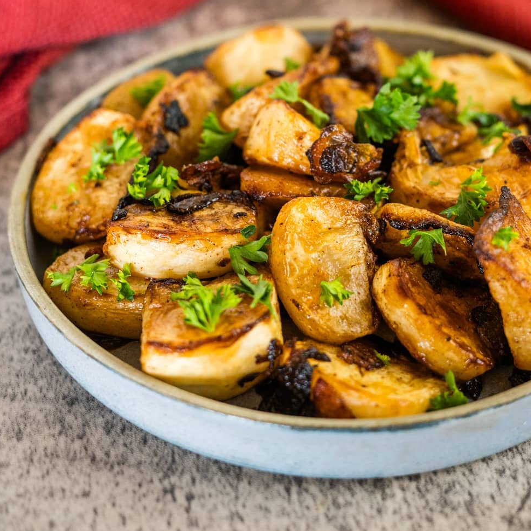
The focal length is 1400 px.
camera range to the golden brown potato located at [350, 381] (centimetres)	40.8
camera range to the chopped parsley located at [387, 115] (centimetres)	47.8
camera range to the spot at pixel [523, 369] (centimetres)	42.3
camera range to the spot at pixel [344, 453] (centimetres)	40.0
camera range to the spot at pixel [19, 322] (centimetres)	49.0
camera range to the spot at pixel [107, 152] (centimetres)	48.6
